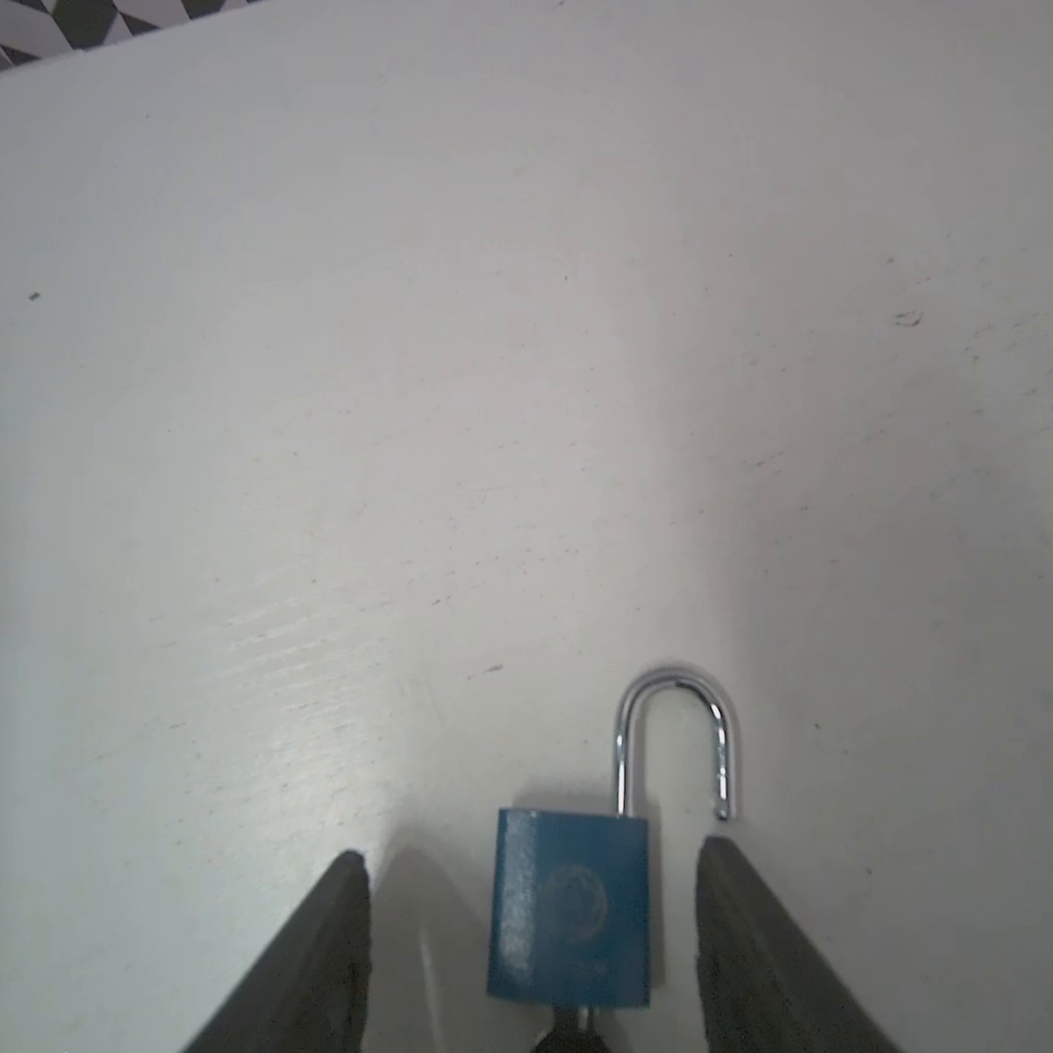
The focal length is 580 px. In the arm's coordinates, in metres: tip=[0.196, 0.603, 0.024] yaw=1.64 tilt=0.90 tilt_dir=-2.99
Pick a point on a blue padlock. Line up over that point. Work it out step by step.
Blue padlock: at (571, 864)
Spot straight below the gripper: (509, 892)
Error right in the image ≈ 0.010 m
Error up in the image ≈ 0.004 m
Image right, in the arm's axes = (cos(yaw), sin(yaw)) = (cos(1.64), sin(1.64)) = (-0.069, 0.998)
Image up, in the arm's axes = (-sin(yaw), cos(yaw)) = (-0.998, -0.069)
Move = error right · image right + error up · image up = 0.010 · (-0.069, 0.998) + 0.004 · (-0.998, -0.069) = (-0.005, 0.010) m
Goal = tip + move = (0.196, 0.603) + (-0.005, 0.010) = (0.191, 0.613) m
Distance to move = √((-0.005)² + 0.010²) = 0.011 m
Lined up already (within 0.02 m)? 0.011 < 0.02, so yes
